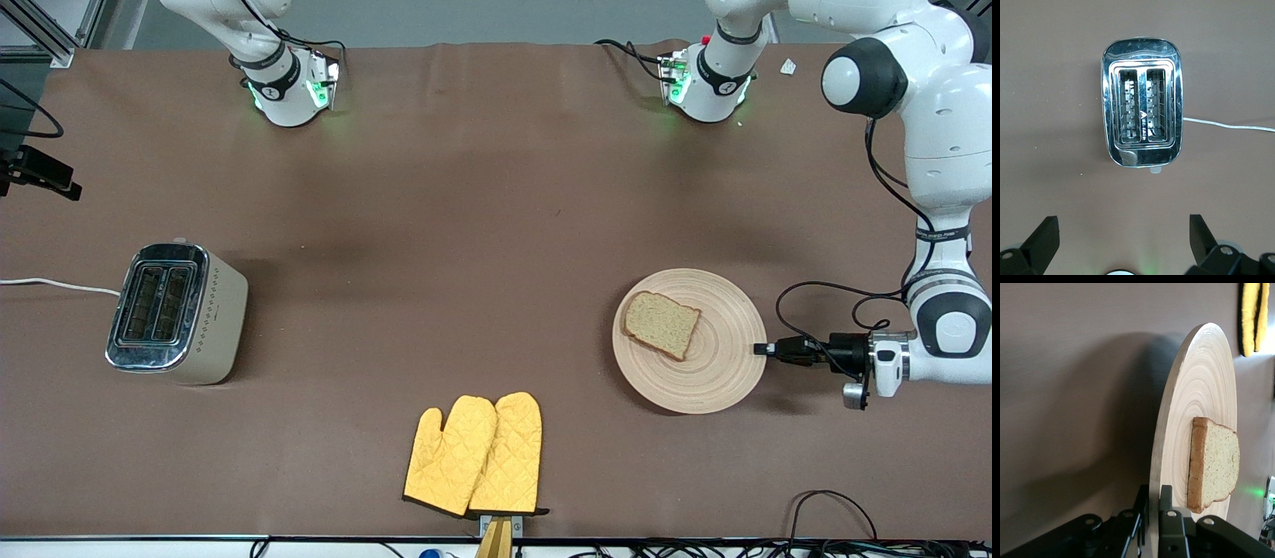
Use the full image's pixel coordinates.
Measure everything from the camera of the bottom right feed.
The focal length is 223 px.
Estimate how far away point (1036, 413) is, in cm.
14.7
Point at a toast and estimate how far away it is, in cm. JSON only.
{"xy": [1219, 460], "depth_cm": 29.8}
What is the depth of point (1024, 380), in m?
0.139
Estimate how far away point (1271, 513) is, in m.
1.086
